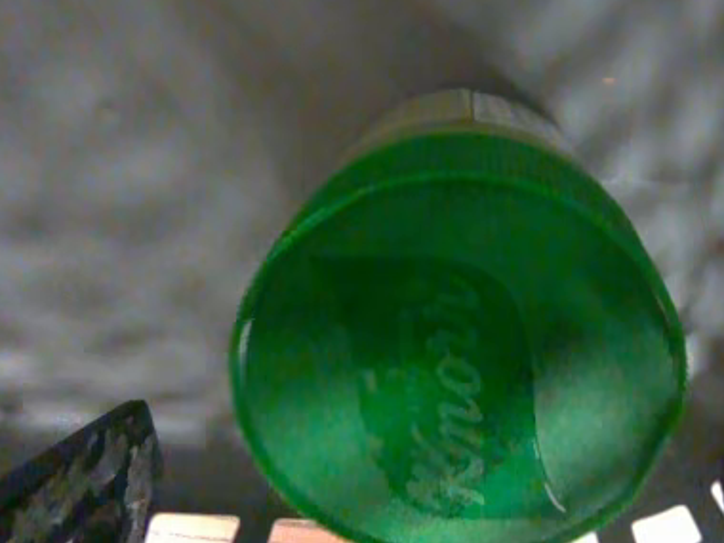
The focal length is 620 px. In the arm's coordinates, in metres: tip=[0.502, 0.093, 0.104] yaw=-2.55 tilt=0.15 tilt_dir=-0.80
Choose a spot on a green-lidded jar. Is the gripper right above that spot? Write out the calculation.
Green-lidded jar: pixel (460, 357)
Going straight down, the gripper lands at: (442, 432)
Gap right in the image ≈ 0.003 m
Gap up in the image ≈ 0.015 m
Image right, in the arm's axes = (cos(yaw), sin(yaw)) = (cos(-2.55), sin(-2.55)) = (-0.830, -0.558)
Image up, in the arm's axes = (-sin(yaw), cos(yaw)) = (0.558, -0.830)
Move = gap right × image right + gap up × image up = 0.003 × (-0.830, -0.558) + 0.015 × (0.558, -0.830) = (0.006, -0.014) m
Goal = tip + move = (0.502, 0.093) + (0.006, -0.014) = (0.508, 0.079) m
Length of the move = √(0.006² + (-0.014)²) = 0.015 m
Lined up (within 0.02 m)? 0.015 < 0.02, so yes
